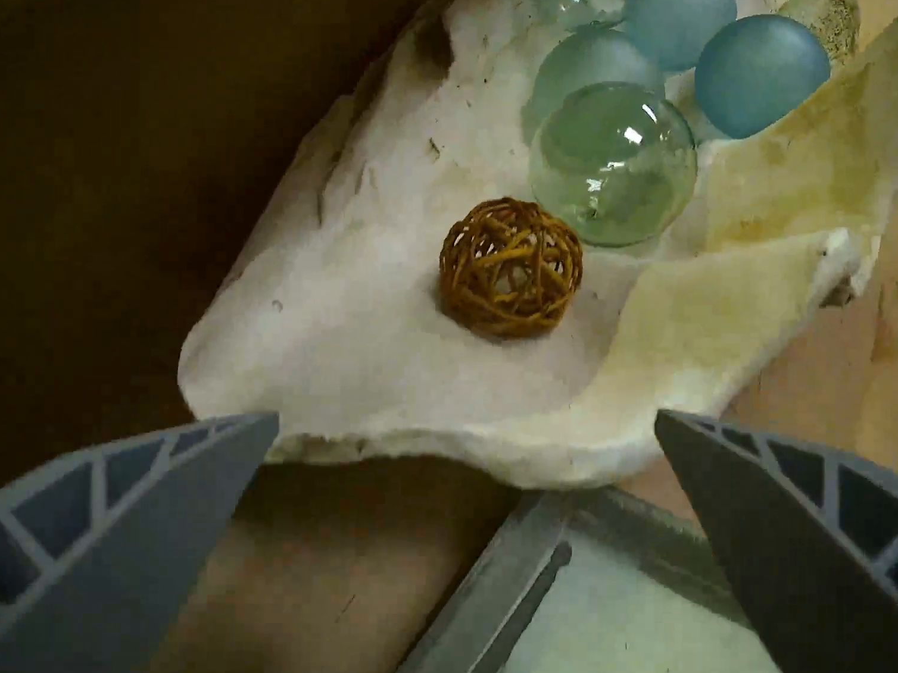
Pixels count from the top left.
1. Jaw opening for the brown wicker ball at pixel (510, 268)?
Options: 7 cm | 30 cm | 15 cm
7 cm
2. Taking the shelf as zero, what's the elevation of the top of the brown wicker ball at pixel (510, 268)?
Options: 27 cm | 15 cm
15 cm
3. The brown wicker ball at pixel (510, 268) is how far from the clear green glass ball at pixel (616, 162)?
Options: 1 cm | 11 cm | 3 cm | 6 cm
11 cm
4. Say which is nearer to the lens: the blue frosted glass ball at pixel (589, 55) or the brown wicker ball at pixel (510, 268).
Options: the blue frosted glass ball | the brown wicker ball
the brown wicker ball
